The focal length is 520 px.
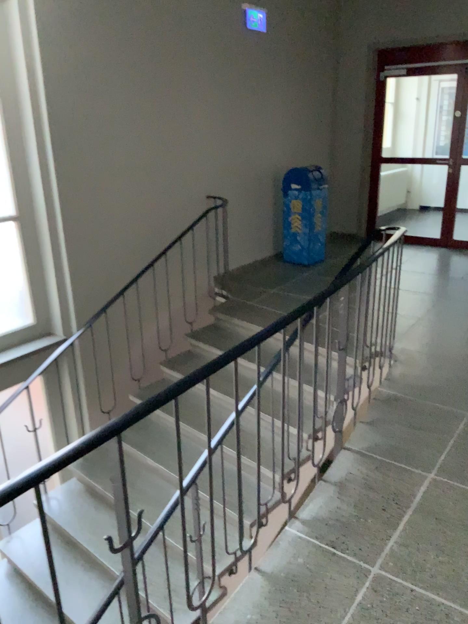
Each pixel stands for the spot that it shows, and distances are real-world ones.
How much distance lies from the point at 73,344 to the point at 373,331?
7.76ft

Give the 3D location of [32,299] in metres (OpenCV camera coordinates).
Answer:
(-1.57, -0.04, 4.05)

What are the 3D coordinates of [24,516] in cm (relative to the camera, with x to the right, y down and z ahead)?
(-149, 152, 374)

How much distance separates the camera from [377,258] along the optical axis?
302 cm

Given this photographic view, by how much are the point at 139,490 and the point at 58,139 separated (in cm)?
251

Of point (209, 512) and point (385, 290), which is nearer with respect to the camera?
point (209, 512)

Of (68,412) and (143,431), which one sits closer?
(143,431)

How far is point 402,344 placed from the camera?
13.0ft

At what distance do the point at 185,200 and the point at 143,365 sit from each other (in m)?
1.62

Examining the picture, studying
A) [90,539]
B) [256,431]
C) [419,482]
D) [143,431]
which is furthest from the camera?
[143,431]

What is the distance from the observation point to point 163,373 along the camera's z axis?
4.47 meters

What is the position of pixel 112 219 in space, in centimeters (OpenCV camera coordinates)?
(-100, -71, 429)

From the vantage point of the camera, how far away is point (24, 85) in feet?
11.8

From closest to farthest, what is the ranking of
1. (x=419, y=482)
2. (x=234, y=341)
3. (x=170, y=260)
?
(x=419, y=482)
(x=234, y=341)
(x=170, y=260)

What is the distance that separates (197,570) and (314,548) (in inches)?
36.8

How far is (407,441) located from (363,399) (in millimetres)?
345

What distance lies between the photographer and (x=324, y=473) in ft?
8.05

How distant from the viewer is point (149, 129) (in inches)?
174

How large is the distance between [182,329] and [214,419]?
1118 mm

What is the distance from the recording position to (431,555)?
6.53 feet

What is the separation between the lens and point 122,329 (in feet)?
14.7

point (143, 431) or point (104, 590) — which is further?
point (143, 431)

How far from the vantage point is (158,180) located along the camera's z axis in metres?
4.64
